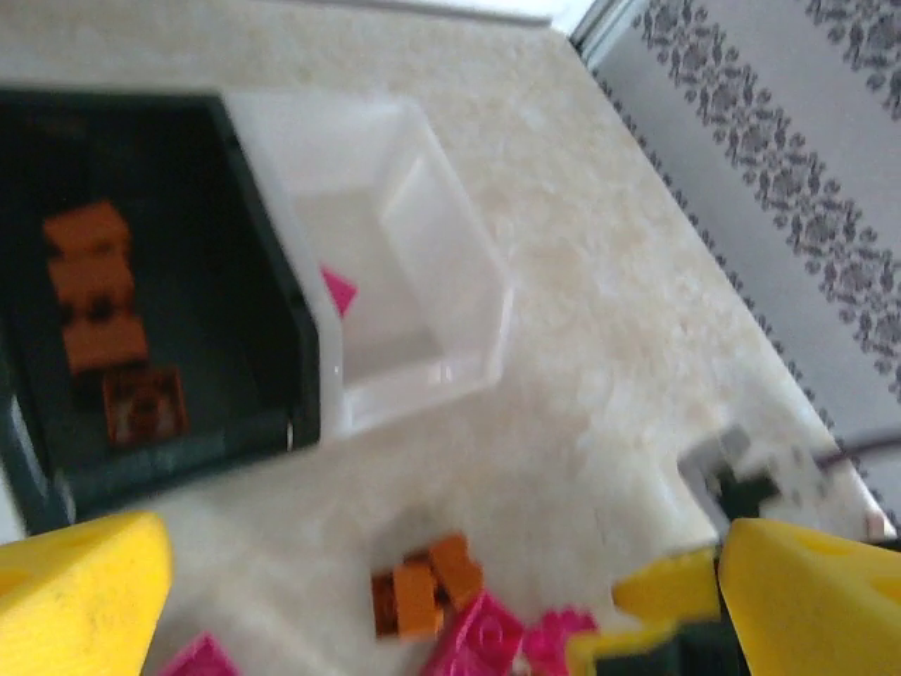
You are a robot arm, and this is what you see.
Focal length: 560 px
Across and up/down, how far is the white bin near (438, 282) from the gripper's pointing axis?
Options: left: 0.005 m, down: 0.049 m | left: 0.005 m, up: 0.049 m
left: 0.005 m, down: 0.049 m

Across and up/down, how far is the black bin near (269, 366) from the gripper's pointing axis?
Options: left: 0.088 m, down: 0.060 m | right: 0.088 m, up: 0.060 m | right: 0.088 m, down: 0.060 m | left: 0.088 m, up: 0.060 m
left: 0.088 m, down: 0.060 m

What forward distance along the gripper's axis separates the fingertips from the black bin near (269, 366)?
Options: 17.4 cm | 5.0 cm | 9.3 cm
17.4 cm

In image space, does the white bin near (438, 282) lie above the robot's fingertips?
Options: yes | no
yes

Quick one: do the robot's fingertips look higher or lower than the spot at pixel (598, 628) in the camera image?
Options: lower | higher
higher

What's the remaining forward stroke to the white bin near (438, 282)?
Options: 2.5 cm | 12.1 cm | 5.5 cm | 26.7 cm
26.7 cm

